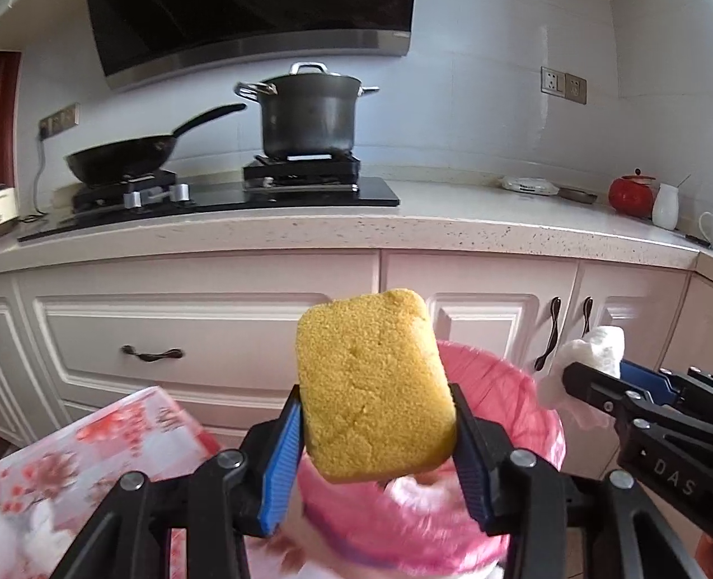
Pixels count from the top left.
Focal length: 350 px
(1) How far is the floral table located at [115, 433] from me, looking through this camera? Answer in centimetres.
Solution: Depth: 30.5 cm.
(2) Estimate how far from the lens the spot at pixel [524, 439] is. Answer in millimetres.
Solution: It's about 277 mm away.
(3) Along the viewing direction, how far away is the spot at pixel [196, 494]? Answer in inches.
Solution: Looks like 2.4 in.
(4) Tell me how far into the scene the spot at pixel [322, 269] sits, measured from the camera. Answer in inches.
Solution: 16.9 in, roughly.
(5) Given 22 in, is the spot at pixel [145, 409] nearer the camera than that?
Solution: Yes
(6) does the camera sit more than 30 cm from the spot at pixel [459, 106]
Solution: Yes
